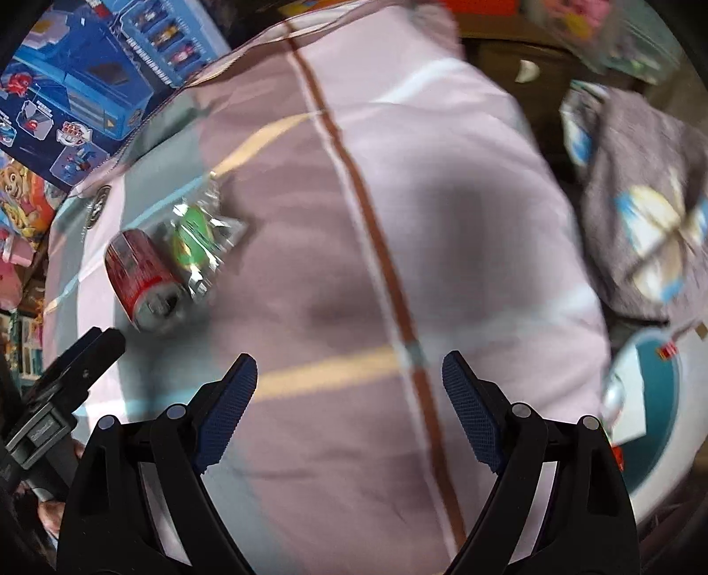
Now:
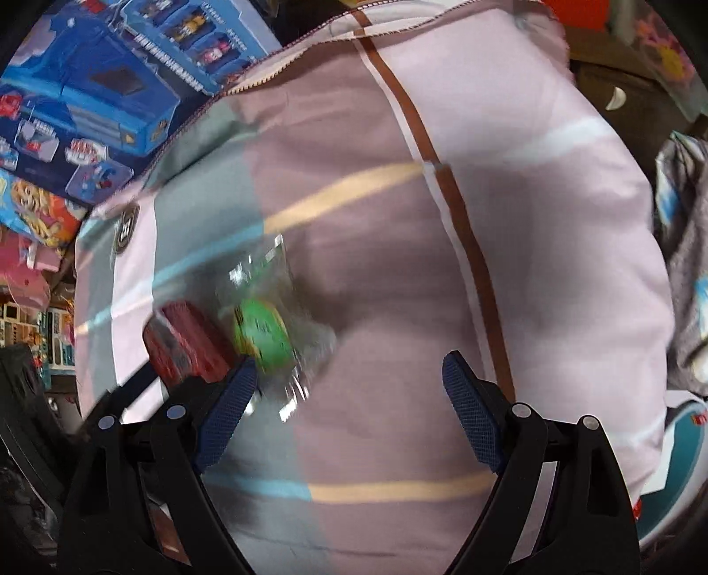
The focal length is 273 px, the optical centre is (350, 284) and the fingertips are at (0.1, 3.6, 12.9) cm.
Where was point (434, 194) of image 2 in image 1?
[318, 129]
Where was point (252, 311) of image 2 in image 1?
[186, 218]
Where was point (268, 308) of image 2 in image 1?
[197, 211]
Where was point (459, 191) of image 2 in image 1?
[337, 125]
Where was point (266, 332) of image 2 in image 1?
[194, 229]
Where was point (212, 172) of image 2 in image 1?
[171, 147]
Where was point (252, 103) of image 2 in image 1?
[207, 94]
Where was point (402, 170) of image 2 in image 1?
[297, 117]
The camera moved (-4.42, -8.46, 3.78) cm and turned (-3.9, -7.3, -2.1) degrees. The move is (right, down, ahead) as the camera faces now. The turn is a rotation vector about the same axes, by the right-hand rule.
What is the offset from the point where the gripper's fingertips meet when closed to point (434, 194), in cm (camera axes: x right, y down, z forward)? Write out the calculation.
Match in image 1: (318, 129)
Lens distortion: too large to triangulate
Depth by eye: about 14.4 cm
Right of the camera: about 4.8 cm
Down from the camera: about -5.2 cm
From the fingertips = (right, down, depth) - fingertips = (4.8, -5.2, 14.4) - (0.1, 3.6, 12.9) = (4.7, -8.8, 1.5) cm
Between the fingers? no
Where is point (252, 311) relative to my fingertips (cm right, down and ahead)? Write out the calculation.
Match in image 1: (186, 218)
Lens distortion: too large to triangulate
Depth by eye: about 15.4 cm
Right of the camera: about -5.8 cm
Down from the camera: about 1.6 cm
From the fingertips = (right, down, depth) - fingertips = (-5.8, 1.6, 15.4) - (0.1, 3.6, 12.9) = (-5.9, -2.0, 2.5) cm
Between the fingers? no
